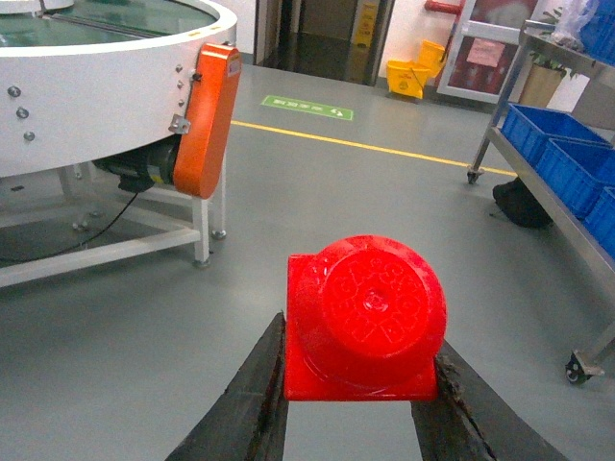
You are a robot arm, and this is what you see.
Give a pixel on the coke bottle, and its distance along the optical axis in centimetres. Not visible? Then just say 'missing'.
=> missing
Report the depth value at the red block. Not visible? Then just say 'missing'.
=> about 7.0 cm
